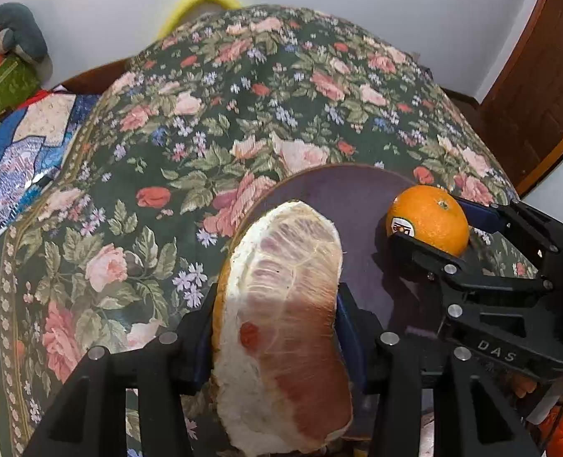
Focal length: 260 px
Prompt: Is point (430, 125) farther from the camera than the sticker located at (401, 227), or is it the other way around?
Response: point (430, 125)

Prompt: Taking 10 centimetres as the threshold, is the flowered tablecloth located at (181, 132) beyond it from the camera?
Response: yes

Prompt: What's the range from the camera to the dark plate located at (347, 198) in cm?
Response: 18.8

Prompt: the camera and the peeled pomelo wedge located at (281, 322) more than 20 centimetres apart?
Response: no

